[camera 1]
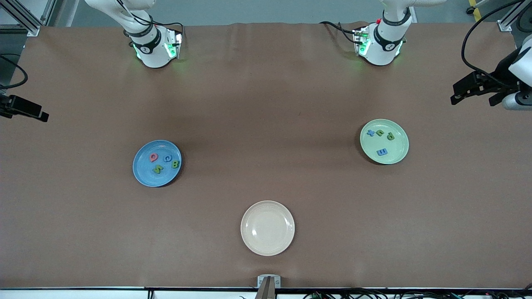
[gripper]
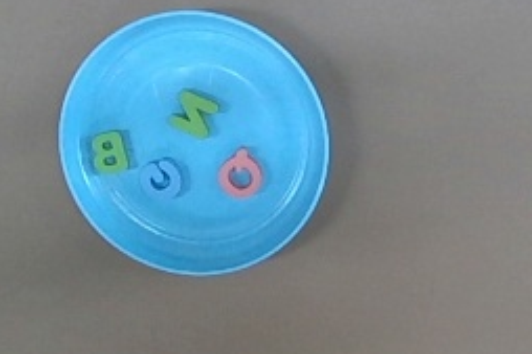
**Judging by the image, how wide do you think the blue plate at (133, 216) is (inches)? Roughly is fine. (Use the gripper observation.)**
8 inches.

